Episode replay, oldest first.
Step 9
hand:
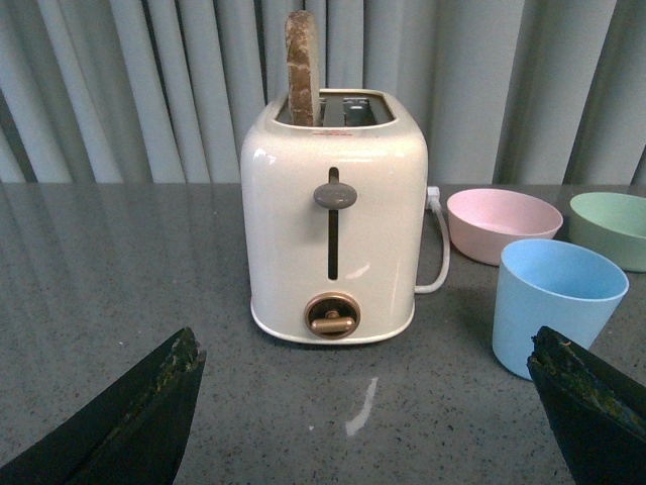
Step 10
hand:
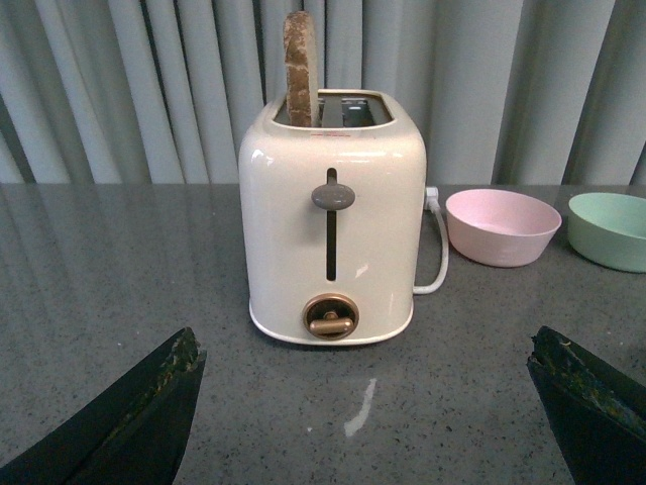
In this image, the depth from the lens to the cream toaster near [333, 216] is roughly 23 centimetres.
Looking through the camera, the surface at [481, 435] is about 24 centimetres away.
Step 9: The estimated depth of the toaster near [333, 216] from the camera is 23 centimetres.
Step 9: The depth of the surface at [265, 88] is 56 centimetres.
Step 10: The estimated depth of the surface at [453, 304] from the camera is 36 centimetres.
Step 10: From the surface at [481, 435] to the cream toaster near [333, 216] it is 16 centimetres.
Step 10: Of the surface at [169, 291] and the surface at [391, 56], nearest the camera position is the surface at [169, 291].
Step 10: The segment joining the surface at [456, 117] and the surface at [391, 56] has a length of 13 centimetres.
